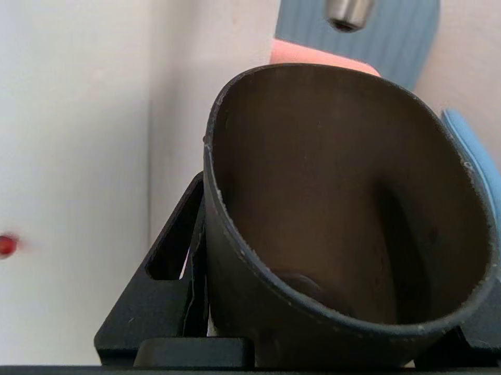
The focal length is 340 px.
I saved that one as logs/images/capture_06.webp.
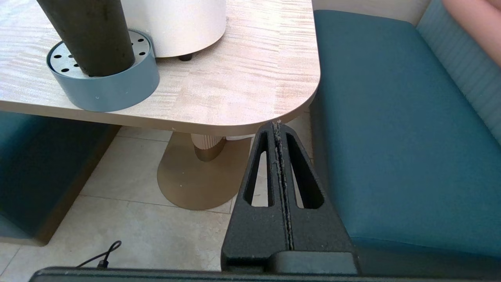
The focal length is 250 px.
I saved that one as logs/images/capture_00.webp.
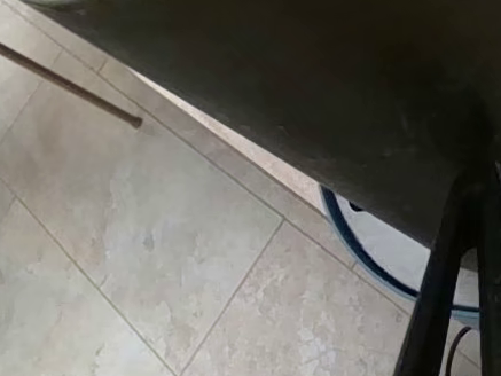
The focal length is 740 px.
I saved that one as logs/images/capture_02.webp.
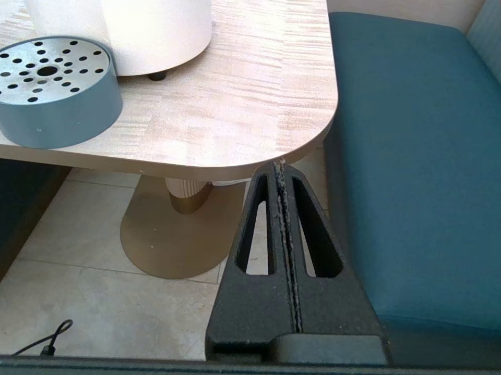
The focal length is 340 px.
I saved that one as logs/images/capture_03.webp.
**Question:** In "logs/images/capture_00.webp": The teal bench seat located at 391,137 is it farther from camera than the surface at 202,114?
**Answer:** Yes

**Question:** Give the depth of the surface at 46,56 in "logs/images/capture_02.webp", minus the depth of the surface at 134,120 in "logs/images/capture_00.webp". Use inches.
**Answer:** 68.5 inches

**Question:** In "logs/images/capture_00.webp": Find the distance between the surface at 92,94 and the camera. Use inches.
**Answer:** ~11.3 inches

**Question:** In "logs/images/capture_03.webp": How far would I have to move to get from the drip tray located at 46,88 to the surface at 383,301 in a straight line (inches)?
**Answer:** ~22.5 inches

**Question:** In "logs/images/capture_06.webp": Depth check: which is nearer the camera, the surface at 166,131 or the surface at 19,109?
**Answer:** The surface at 19,109

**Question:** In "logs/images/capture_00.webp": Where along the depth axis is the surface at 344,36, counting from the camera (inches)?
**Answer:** ~46.3 inches

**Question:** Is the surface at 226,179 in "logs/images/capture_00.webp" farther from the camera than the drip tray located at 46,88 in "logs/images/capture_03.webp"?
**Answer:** Yes

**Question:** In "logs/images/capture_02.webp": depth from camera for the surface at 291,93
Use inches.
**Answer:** ~4.3 inches

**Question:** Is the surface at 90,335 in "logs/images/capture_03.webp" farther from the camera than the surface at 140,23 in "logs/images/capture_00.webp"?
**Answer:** Yes

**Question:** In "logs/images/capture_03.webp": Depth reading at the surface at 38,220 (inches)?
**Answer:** ~43.0 inches

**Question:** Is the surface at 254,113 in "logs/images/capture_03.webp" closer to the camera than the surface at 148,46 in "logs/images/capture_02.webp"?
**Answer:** No

